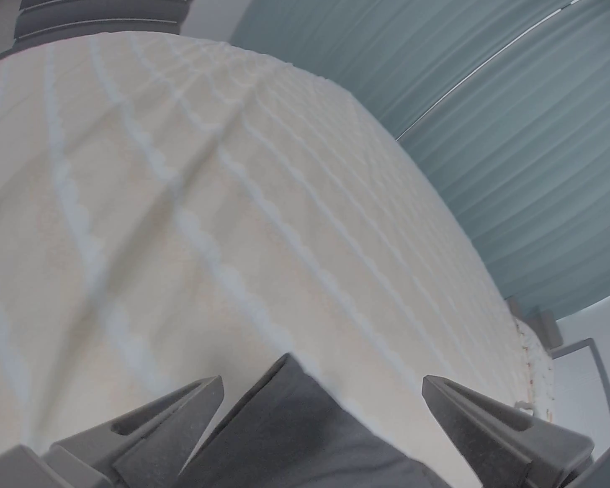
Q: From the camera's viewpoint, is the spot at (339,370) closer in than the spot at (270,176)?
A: Yep
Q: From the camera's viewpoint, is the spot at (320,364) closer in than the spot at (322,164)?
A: Yep
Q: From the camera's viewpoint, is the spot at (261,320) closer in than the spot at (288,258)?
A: Yep
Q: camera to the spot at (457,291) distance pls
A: 41.8 cm
